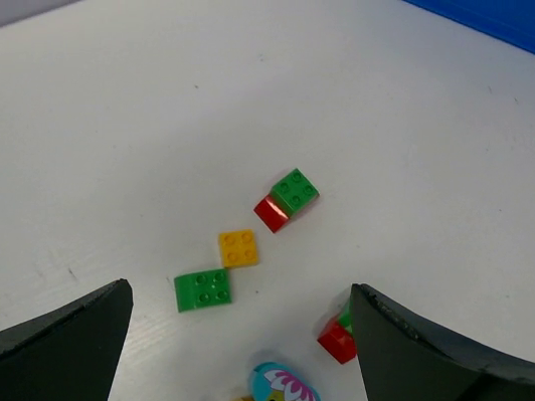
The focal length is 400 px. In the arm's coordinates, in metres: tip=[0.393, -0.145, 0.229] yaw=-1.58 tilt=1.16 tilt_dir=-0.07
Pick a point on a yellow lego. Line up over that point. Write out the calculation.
Yellow lego: at (239, 251)
Going straight down, the gripper lands at: (216, 328)
Offset right in the image ≈ 0.017 m
Offset up in the image ≈ 0.068 m
Image right, in the arm's axes = (cos(yaw), sin(yaw)) = (cos(-1.58), sin(-1.58)) = (-0.009, -1.000)
Image up, in the arm's axes = (-sin(yaw), cos(yaw)) = (1.000, -0.009)
Move = offset right * image right + offset up * image up = 0.017 * (-0.009, -1.000) + 0.068 * (1.000, -0.009) = (0.068, -0.018) m
Goal = tip + move = (0.393, -0.145) + (0.068, -0.018) = (0.461, -0.163) m
Length of the move = sqrt(0.068^2 + (-0.018)^2) = 0.070 m
Lined up before the move (within 0.02 m)? 0.070 >= 0.02, so no
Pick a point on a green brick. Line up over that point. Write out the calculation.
Green brick: at (203, 288)
Going straight down, the gripper lands at: (216, 328)
Offset right in the image ≈ -0.014 m
Offset up in the image ≈ 0.033 m
Image right, in the arm's axes = (cos(yaw), sin(yaw)) = (cos(-1.58), sin(-1.58)) = (-0.009, -1.000)
Image up, in the arm's axes = (-sin(yaw), cos(yaw)) = (1.000, -0.009)
Move = offset right * image right + offset up * image up = -0.014 * (-0.009, -1.000) + 0.033 * (1.000, -0.009) = (0.033, 0.014) m
Goal = tip + move = (0.393, -0.145) + (0.033, 0.014) = (0.426, -0.131) m
Length of the move = sqrt(0.033^2 + 0.014^2) = 0.036 m
Lined up before the move (within 0.02 m)? 0.036 >= 0.02, so no
